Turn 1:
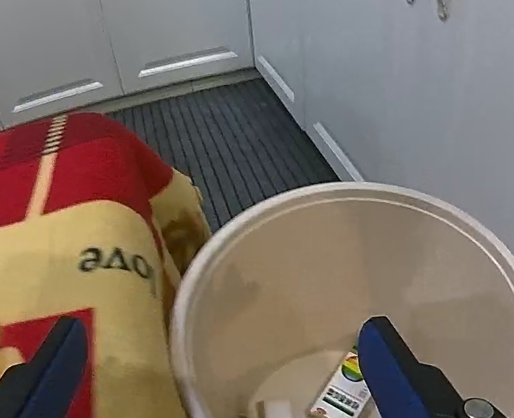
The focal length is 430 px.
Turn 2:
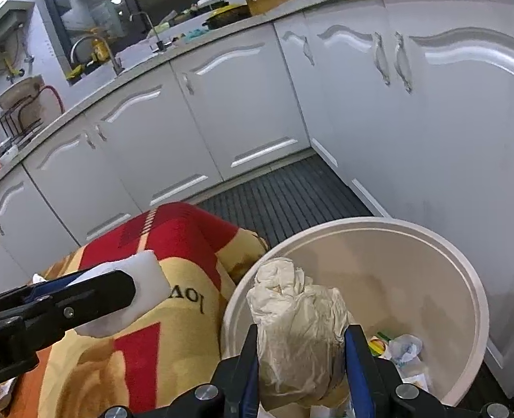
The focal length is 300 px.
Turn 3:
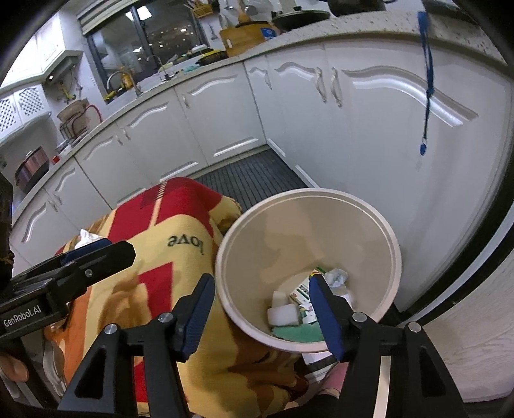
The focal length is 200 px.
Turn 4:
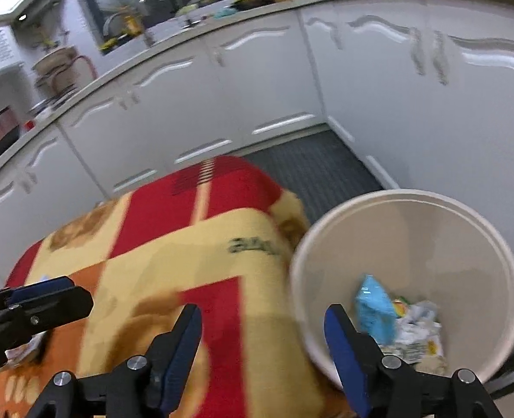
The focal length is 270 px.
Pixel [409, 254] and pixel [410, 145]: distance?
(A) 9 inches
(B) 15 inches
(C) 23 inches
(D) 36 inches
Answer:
(B)
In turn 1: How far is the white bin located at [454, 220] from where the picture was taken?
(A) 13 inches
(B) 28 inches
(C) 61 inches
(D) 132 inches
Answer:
(A)
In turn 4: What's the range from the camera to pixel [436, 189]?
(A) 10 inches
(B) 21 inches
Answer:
(B)
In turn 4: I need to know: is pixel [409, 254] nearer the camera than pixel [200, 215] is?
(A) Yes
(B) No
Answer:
(B)
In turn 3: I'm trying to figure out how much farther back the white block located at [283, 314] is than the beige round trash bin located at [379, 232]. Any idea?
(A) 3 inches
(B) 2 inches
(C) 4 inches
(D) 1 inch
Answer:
(C)
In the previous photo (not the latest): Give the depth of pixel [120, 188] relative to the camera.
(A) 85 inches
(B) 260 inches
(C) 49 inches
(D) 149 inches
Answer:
(C)
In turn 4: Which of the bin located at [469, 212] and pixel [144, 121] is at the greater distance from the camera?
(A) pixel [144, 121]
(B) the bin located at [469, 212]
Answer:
(A)
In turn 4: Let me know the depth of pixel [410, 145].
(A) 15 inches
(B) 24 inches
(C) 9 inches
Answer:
(B)
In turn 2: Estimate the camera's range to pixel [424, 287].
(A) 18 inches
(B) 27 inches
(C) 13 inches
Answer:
(C)
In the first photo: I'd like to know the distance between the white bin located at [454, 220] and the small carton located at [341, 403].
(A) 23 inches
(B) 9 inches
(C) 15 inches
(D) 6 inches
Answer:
(B)
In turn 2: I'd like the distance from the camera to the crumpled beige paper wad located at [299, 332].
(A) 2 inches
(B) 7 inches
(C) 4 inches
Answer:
(C)
